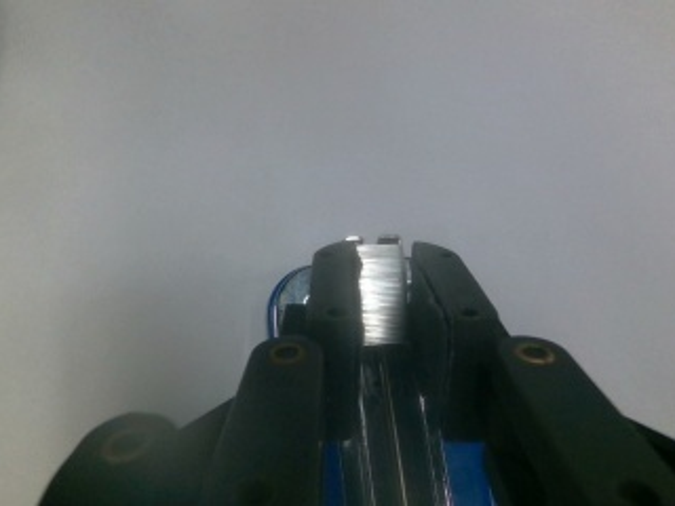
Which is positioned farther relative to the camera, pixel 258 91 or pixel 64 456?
pixel 258 91

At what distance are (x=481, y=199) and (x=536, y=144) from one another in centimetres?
3.5

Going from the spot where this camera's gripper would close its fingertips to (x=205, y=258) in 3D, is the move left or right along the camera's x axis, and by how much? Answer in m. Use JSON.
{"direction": "left", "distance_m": 0.054}

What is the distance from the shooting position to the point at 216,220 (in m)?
0.159

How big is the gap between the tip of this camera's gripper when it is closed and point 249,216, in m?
0.066

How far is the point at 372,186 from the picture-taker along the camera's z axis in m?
0.167

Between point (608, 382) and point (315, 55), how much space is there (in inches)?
6.40

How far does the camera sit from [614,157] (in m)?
0.175

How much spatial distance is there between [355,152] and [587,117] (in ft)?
0.316

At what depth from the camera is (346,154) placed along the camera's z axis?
0.564 feet

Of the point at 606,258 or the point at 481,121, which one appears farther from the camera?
the point at 481,121

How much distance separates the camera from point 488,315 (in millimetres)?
73

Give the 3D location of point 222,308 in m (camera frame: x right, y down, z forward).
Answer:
(-0.037, 0.018, 0.147)

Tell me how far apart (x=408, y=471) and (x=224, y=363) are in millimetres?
73

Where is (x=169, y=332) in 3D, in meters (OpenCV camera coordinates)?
(-0.052, 0.025, 0.143)

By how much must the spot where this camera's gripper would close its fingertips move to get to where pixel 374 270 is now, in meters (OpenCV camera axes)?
(-0.002, -0.003, -0.019)

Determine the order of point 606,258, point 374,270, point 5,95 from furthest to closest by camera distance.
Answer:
point 5,95
point 606,258
point 374,270

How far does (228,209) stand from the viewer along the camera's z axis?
0.529 feet

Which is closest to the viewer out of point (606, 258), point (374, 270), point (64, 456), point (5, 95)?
point (374, 270)

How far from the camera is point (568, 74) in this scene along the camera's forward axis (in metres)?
0.192

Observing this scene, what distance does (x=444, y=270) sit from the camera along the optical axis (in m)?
0.087

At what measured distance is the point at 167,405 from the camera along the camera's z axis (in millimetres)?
134

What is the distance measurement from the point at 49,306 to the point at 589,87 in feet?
0.720

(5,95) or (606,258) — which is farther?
(5,95)

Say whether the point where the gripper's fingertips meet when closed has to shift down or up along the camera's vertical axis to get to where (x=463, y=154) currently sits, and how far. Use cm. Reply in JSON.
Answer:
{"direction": "up", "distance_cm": 4.4}

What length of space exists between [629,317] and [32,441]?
0.187 m

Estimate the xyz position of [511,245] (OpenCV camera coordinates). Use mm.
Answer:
(61, -3, 159)
